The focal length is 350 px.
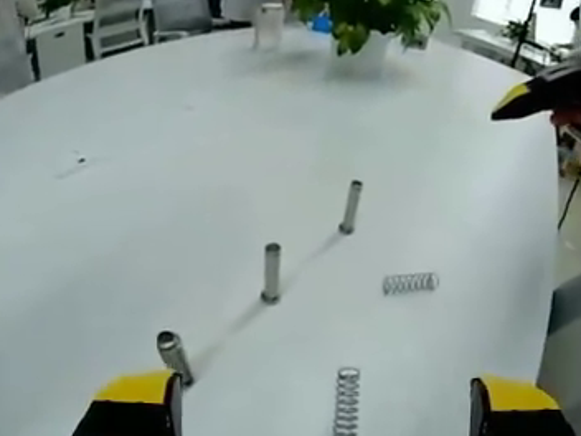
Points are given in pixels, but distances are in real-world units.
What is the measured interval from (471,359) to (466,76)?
3.531ft

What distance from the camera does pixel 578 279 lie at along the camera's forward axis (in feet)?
0.895

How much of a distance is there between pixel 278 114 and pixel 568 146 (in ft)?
9.770

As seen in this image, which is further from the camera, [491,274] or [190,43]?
[190,43]

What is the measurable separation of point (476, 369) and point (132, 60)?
1.038 meters

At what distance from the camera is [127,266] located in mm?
294

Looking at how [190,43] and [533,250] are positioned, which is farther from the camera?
[190,43]

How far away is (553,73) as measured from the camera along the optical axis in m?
0.235

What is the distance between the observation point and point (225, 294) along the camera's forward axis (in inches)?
11.04

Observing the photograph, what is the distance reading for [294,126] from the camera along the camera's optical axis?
536 mm

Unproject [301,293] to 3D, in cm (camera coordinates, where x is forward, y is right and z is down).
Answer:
(28.7, 0.8, 6.3)

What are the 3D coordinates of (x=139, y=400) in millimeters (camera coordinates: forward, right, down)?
(85, -46, 52)

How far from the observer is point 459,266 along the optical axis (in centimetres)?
31.9

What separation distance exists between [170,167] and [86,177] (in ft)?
0.385

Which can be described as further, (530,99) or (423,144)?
(423,144)

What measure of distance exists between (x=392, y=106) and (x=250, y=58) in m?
0.426

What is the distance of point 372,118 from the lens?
0.591 meters

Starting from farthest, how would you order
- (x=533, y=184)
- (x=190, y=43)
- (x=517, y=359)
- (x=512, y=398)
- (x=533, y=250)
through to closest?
(x=190, y=43) → (x=533, y=184) → (x=533, y=250) → (x=517, y=359) → (x=512, y=398)

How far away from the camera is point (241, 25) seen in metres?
1.553

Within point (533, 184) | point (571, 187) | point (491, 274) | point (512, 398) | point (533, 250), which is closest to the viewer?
point (512, 398)

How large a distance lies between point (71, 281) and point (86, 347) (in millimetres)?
75

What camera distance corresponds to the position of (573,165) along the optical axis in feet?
7.791

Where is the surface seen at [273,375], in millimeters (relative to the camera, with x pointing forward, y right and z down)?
(228, -14, 110)
